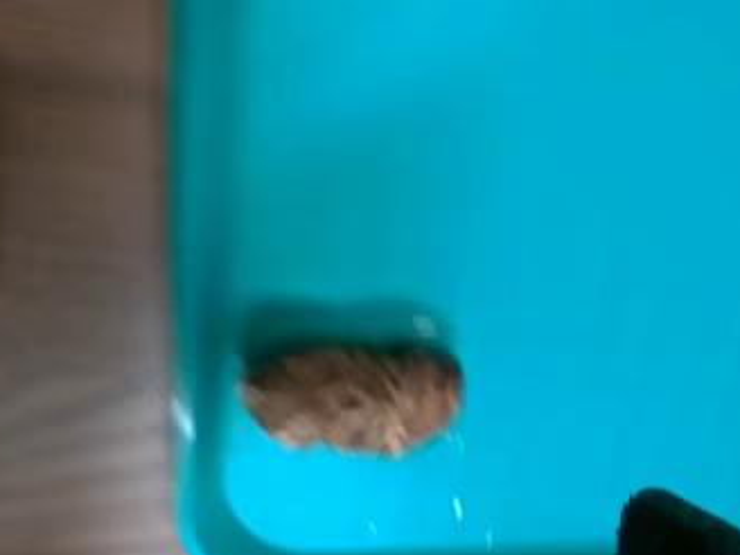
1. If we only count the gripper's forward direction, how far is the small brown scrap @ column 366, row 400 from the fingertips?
0.093 m
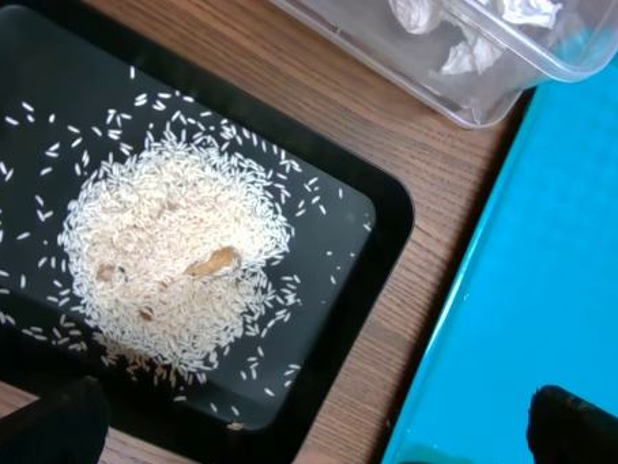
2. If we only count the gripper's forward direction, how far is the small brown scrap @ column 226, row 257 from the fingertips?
0.159 m
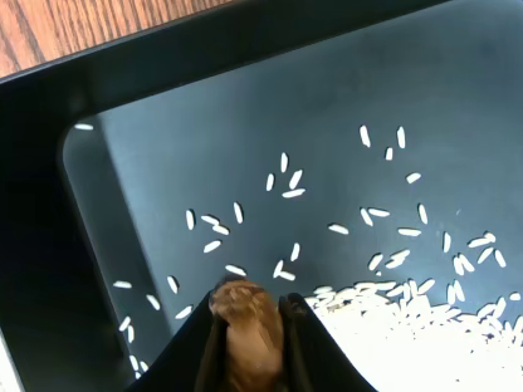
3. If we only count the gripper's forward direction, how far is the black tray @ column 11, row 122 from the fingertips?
0.048 m
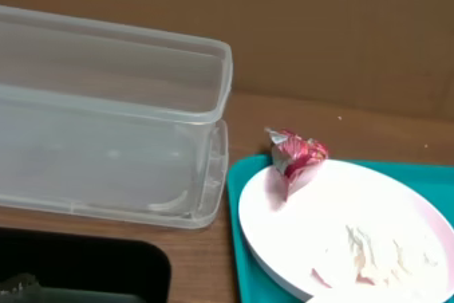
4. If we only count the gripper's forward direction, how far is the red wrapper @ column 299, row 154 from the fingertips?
0.294 m
